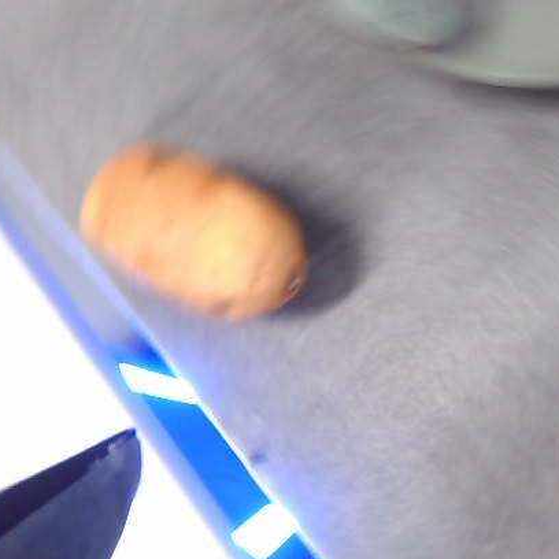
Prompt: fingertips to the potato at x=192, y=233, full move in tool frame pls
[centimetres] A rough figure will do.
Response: left 6, up 2 and forward 11

